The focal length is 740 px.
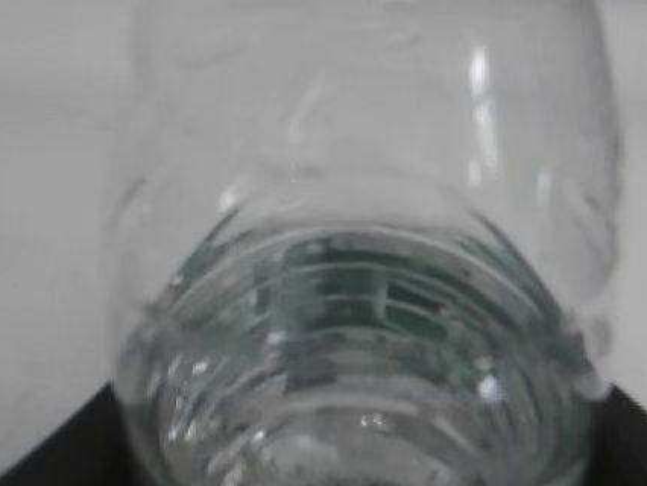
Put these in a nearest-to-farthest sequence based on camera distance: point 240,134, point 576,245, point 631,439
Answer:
point 631,439
point 576,245
point 240,134

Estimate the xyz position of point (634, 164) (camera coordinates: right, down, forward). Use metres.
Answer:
(0.131, -0.033, 0.313)

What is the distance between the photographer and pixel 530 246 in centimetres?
27.4

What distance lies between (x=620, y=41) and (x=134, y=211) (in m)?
0.297

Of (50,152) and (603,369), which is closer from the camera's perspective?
(603,369)

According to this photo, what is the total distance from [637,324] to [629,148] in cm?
11.7

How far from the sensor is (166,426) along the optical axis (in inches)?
4.31

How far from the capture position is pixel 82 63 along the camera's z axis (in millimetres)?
389

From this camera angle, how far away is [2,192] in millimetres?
293

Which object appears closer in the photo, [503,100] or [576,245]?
[576,245]

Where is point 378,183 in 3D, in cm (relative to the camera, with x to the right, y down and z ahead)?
(2.3, -2.5, 30.4)

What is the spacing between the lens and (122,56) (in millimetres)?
399

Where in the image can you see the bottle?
(368, 298)

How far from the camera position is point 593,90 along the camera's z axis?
14.73 inches

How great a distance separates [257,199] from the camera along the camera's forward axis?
0.291m

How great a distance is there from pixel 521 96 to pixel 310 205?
143 millimetres

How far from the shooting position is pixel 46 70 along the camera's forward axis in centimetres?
38.2

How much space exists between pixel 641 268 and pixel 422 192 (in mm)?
86
